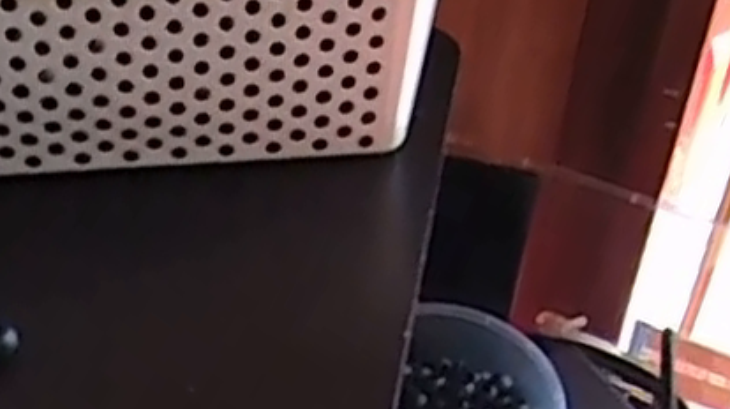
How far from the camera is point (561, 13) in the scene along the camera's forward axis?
829 mm

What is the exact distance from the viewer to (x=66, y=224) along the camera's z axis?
55.1cm

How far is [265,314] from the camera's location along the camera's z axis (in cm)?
60.5

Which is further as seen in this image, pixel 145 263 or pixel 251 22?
pixel 145 263

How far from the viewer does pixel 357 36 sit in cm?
50.3

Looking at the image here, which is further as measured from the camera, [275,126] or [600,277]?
[600,277]

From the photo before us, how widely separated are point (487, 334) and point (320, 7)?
332 mm

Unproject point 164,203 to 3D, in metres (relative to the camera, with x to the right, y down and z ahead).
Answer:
(-0.097, 0.000, 0.557)

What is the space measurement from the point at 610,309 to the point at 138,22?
481 mm

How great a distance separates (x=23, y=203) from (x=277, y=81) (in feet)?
0.445

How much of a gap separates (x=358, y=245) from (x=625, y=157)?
0.400 m

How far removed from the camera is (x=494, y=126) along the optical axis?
2.942 feet

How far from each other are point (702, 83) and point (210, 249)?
46.39 inches

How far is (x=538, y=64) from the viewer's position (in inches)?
33.88

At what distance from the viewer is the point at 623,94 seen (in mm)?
912

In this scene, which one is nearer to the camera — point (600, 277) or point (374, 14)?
point (374, 14)

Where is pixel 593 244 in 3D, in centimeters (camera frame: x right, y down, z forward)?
(16.0, 2.8, 81.9)

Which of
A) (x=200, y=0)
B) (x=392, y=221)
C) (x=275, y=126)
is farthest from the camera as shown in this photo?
(x=392, y=221)

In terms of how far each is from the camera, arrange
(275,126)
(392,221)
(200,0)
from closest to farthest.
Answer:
(200,0), (275,126), (392,221)

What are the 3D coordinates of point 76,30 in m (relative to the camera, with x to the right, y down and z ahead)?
(-0.120, -0.072, 0.474)

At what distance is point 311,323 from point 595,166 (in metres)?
0.416

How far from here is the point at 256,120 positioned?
0.528 m

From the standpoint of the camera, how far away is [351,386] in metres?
0.635
